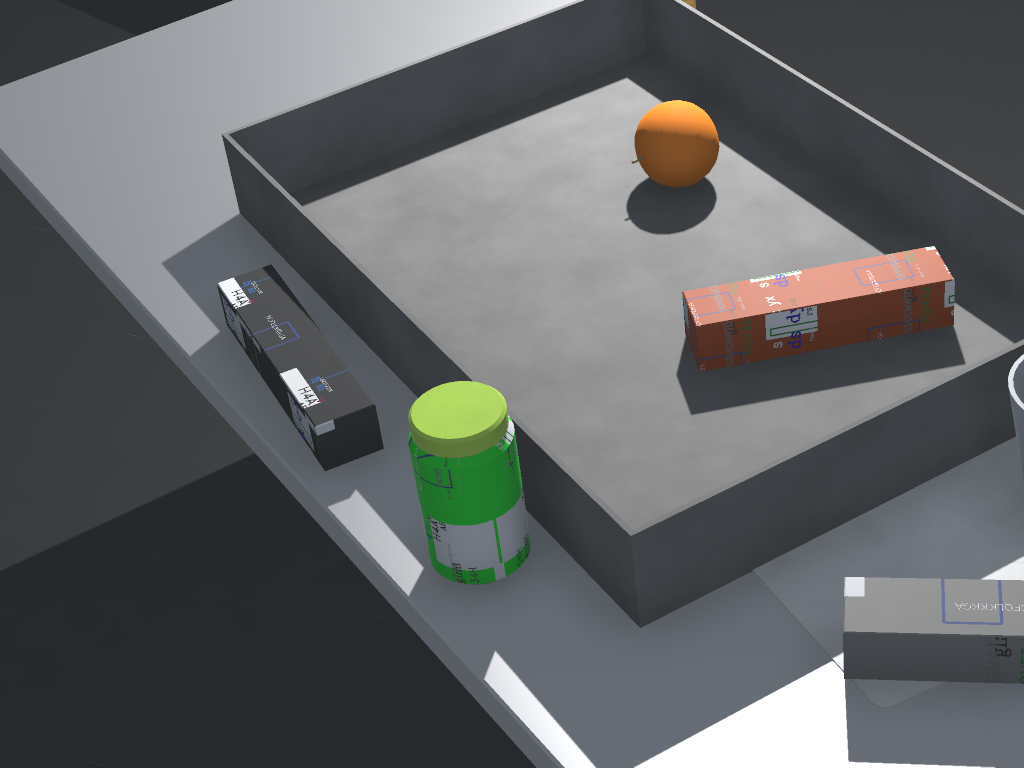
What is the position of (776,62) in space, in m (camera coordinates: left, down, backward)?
(-0.210, -0.255, -1.609)

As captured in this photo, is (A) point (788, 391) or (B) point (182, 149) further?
(B) point (182, 149)

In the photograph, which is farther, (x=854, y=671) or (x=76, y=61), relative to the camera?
(x=76, y=61)

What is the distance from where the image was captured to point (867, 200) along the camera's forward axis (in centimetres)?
156.9

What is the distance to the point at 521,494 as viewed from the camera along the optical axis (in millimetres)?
1259

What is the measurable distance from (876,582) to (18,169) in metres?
0.915

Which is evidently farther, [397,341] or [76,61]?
[76,61]

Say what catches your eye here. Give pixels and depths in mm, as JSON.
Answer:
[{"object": "box", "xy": [301, 368], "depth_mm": 1415}]

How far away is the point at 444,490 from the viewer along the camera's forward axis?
122.6cm

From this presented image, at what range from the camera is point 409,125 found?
1.702 m

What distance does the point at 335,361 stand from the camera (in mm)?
1417

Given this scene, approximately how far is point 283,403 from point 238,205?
0.918 feet

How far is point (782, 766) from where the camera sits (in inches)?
44.60

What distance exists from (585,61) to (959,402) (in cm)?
60.3

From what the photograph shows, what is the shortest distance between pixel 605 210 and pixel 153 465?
38.75 inches

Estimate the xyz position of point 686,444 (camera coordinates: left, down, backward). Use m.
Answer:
(-0.117, 0.041, -1.360)

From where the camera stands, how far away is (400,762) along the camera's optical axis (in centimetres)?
199.6

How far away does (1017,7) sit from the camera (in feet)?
10.045
